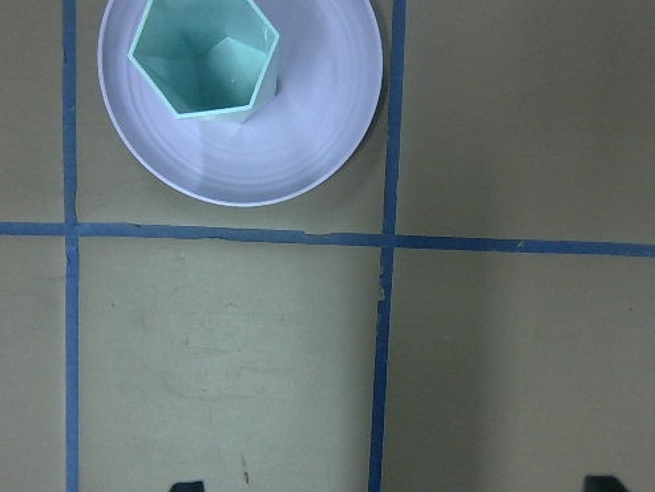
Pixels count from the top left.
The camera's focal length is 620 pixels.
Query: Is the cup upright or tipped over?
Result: It's upright.
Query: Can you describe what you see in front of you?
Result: I'm looking down at a flat greyish-brown surface divided into sections by strips of blue tape. Near the top there is a round lavender plate with a pale green, angular-sided cup on it. Two small dark tips show at the bottom edge, probably parts of my gripper.
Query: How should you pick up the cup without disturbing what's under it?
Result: Grip it gently by its rim or opposite sides and lift it straight up.
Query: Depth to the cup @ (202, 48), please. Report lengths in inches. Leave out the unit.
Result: 17.7
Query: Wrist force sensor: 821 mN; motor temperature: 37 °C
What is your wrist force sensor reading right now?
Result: 821 mN
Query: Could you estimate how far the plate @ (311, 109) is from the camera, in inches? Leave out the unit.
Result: 18.2
